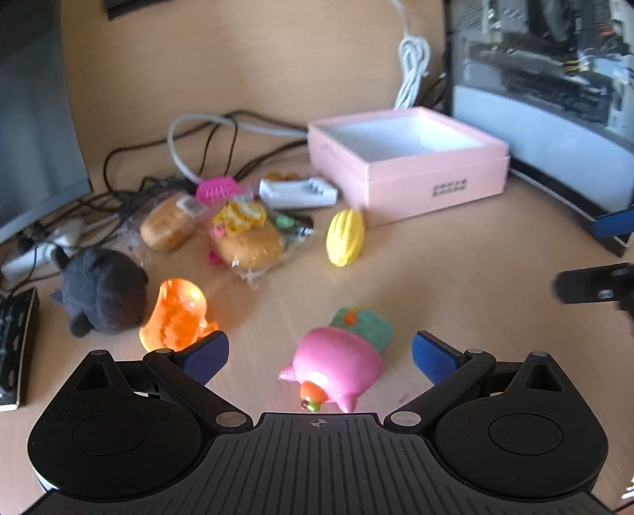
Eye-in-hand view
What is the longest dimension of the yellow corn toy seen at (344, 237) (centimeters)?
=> Approximately 4.9 cm
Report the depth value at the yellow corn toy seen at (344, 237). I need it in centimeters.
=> Approximately 23.9 cm
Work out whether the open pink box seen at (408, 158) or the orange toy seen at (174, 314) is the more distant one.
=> The open pink box
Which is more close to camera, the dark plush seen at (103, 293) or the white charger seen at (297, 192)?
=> The dark plush
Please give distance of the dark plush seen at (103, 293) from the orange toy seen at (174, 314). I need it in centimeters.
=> Approximately 5.9 cm
